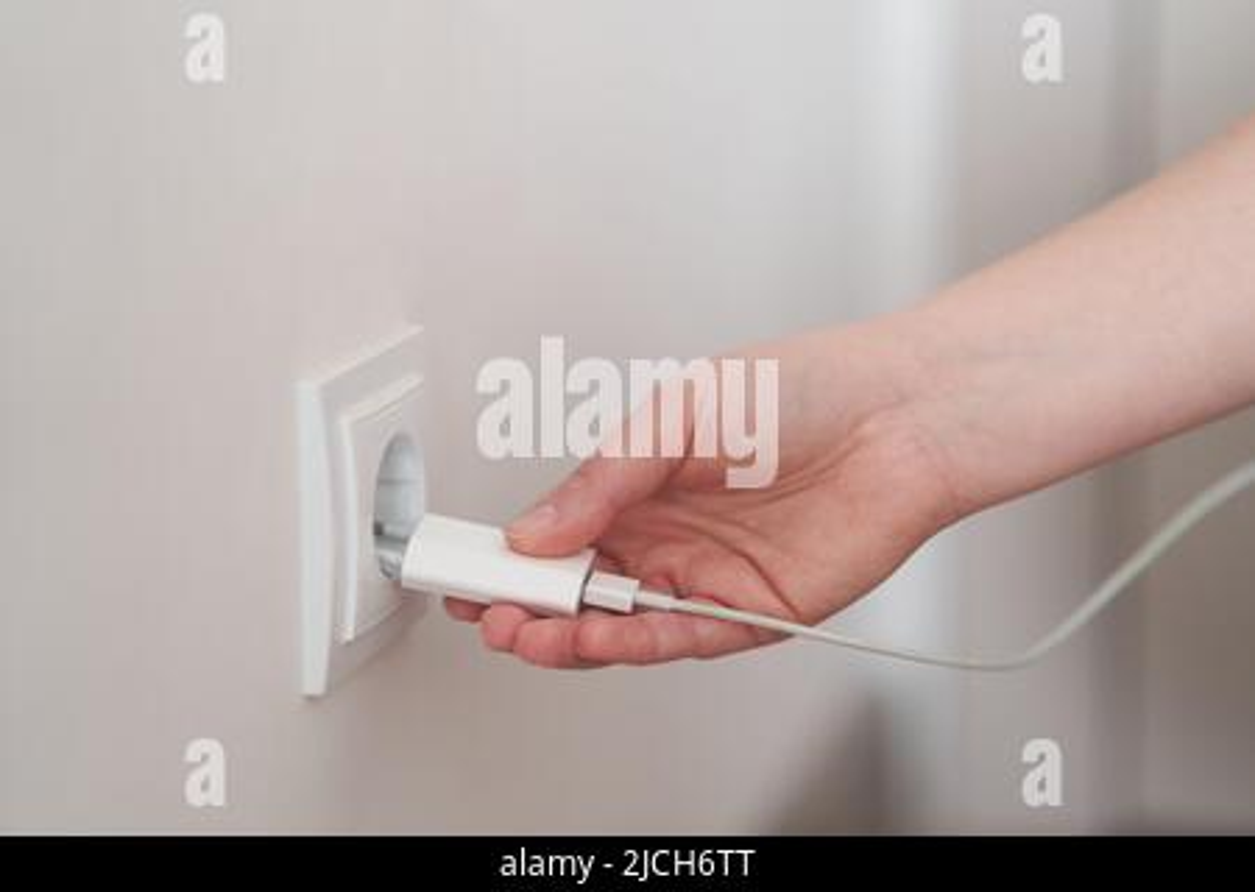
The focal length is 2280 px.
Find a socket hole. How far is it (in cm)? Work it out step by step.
Location: (397, 503)
Opposite edges: (389, 575), (405, 436)
Size in pixels = √((405 - 389)² + (575 - 436)²) = 140 px
Real size ≈ 3.8 cm
Distance = focal length · real size / size in pixels = 2280 · 3.8 / 140 = 61.9 cm
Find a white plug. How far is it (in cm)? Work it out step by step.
Location: (500, 570)
Opposite edges: (383, 547), (634, 597)
Size in pixels = √((634 - 383)² + (597 - 547)²) = 256 px
Real size ≈ 6.4 cm
Distance = focal length · real size / size in pixels = 2280 · 6.4 / 256 = 57.0 cm
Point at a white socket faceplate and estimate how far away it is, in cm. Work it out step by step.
Location: (350, 505)
Opposite edges: (324, 692), (372, 349)
Size in pixels = √((372 - 324)² + (692 - 349)²) = 346 px
Real size ≈ 8.7 cm
Distance = focal length · real size / size in pixels = 2280 · 8.7 / 346 = 57.3 cm
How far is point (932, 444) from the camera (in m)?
0.645
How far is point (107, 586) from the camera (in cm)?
50.3
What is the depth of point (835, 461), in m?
0.646
